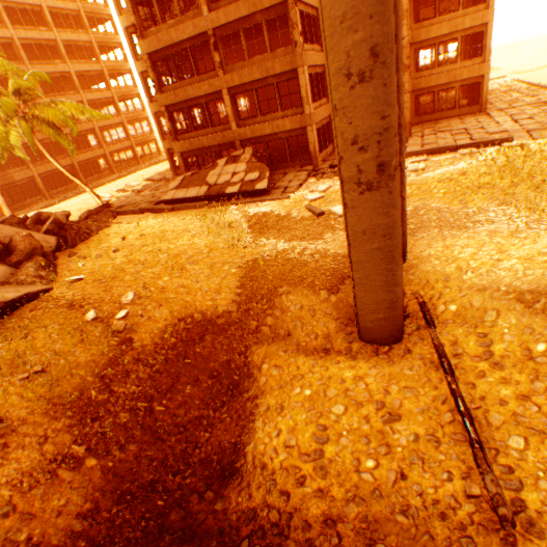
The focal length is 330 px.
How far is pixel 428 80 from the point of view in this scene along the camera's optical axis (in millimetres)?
24964

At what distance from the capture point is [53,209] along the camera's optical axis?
26107 mm

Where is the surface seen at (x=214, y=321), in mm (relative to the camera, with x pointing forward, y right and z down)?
(9877, -1780, 1433)

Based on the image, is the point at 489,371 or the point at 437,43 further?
the point at 437,43

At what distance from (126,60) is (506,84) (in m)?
46.1

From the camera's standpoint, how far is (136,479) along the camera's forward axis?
257 inches

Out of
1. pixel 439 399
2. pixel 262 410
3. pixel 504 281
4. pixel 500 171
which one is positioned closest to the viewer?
pixel 439 399

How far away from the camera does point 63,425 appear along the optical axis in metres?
6.70

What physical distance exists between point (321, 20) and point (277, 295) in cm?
699

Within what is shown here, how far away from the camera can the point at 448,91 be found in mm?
40947

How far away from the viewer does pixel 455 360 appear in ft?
26.9

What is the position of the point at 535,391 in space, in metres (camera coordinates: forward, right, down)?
(7.03, 5.45, 2.47)

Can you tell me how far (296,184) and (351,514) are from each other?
16055 mm

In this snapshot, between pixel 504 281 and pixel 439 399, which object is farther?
pixel 504 281

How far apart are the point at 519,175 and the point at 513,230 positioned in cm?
456

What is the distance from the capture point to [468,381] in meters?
7.64

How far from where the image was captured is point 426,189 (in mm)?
14540

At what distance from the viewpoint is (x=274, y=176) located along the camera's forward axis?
2100 cm

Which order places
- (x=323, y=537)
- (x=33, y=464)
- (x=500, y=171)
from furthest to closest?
1. (x=500, y=171)
2. (x=33, y=464)
3. (x=323, y=537)

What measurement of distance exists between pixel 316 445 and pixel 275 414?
1.29 metres

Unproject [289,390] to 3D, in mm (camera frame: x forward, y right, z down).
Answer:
(8415, 387, 2986)

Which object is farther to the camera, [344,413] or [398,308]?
[398,308]

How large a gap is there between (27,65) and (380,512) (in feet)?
150
